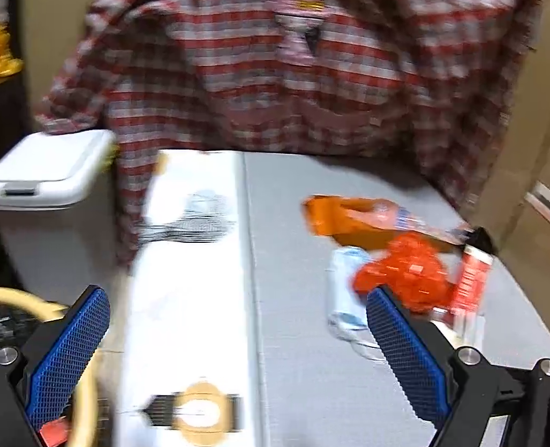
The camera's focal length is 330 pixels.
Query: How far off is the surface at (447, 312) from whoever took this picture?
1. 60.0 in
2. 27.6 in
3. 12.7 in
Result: 3. 12.7 in
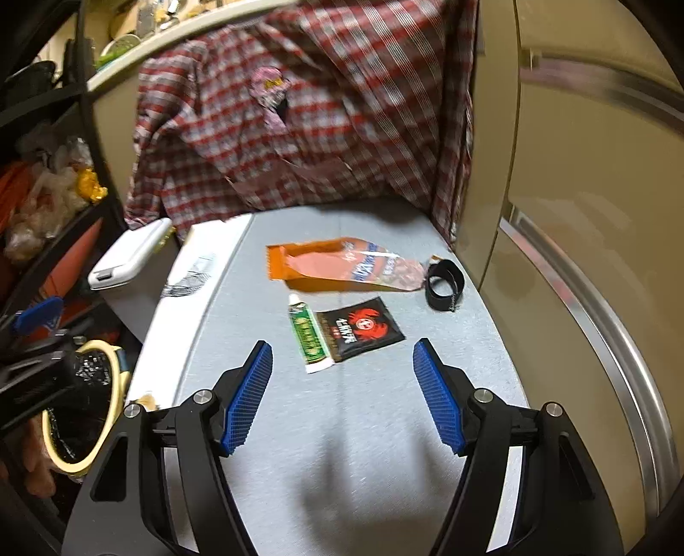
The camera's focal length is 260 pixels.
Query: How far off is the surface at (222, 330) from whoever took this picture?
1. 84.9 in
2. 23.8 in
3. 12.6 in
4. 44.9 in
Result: 3. 12.6 in
